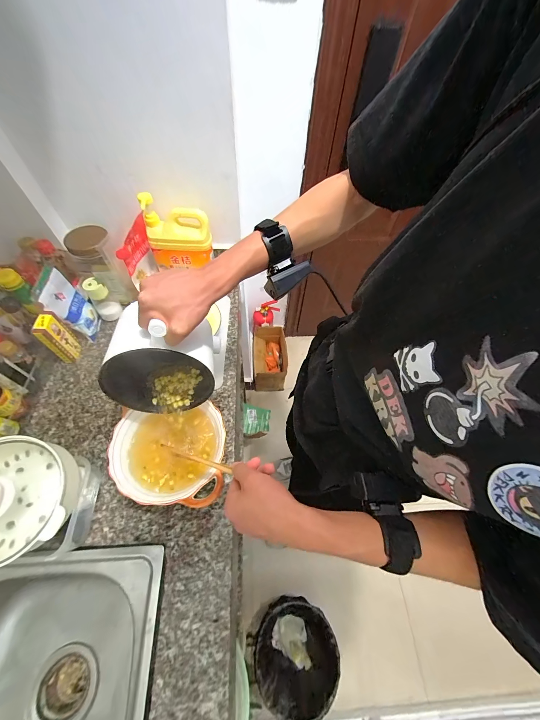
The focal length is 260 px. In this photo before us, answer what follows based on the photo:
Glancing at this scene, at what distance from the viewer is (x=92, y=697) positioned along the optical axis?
45.4 cm

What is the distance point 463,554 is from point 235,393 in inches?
17.94

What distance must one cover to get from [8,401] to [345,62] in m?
1.151

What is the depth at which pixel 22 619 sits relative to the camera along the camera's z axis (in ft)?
1.608

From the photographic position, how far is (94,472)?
0.504 m

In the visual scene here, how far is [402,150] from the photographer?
0.293 m

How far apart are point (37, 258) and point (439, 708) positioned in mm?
1743

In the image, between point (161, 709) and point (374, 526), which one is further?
point (161, 709)

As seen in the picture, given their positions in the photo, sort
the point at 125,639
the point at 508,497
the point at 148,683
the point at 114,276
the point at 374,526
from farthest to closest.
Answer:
the point at 114,276
the point at 125,639
the point at 148,683
the point at 374,526
the point at 508,497

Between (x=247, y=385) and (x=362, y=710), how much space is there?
48.36 inches

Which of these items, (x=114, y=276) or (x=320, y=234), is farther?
(x=114, y=276)

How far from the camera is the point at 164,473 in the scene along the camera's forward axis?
47.6cm

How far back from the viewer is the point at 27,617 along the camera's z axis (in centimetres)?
49.2

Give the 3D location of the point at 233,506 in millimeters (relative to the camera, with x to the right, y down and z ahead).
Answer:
(-42, 173, 309)

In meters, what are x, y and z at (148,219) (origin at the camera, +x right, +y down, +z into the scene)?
(-0.272, -0.315, 0.588)

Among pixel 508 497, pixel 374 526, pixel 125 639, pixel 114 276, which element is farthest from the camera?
pixel 114 276

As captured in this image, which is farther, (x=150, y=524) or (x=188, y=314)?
(x=150, y=524)

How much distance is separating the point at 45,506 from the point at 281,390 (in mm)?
1131

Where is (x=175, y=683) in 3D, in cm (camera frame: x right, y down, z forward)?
(-13.4, 46.0, 37.3)

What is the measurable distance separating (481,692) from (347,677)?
1.493 feet

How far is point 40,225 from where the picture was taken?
630 millimetres

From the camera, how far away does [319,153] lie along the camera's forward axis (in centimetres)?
88.4

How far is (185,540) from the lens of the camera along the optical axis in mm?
460
